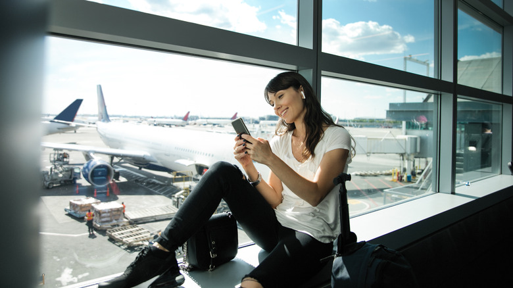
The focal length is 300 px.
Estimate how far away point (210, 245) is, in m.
1.411
